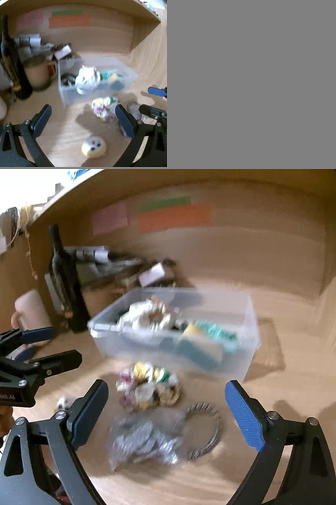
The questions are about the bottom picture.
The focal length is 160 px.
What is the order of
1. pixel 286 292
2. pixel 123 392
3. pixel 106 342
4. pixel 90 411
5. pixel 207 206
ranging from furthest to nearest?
1. pixel 286 292
2. pixel 207 206
3. pixel 106 342
4. pixel 123 392
5. pixel 90 411

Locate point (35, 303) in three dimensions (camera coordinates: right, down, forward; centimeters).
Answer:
(-34.3, -9.0, 30.1)

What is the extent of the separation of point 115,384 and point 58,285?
27.1 centimetres

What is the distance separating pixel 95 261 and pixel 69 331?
208 mm

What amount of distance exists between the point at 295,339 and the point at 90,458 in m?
0.409

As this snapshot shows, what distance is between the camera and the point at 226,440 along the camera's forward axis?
144mm

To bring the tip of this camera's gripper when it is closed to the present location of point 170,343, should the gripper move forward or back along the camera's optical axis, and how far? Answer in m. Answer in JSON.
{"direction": "forward", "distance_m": 0.078}

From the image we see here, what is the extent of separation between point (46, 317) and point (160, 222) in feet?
1.329

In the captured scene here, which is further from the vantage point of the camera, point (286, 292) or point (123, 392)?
point (286, 292)

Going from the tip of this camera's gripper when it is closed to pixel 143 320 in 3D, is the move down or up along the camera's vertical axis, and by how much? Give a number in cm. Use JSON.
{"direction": "up", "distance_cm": 6.4}

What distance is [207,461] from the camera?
0.416 feet

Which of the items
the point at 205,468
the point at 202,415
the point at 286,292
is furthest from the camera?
the point at 286,292

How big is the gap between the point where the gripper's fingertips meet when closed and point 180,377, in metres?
0.107

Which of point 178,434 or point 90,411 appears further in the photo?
point 178,434

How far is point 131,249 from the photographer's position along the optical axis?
424 mm

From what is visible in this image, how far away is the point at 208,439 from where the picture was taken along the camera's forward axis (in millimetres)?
150

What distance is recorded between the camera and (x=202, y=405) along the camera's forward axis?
0.186 metres

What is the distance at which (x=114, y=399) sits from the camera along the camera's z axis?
0.688 feet

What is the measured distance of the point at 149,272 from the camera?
0.376 meters

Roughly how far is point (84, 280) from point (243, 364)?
419mm

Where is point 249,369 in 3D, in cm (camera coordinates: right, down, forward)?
(12.7, 5.0, 22.3)

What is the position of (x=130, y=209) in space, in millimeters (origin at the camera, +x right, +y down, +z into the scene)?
(-108, -368, 344)

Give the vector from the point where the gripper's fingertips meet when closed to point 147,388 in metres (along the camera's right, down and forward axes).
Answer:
(-0.026, 0.027, 0.067)

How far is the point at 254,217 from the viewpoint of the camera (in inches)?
10.07

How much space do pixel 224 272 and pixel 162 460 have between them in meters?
0.413

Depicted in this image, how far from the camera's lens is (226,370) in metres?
0.201

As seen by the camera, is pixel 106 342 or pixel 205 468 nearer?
pixel 205 468
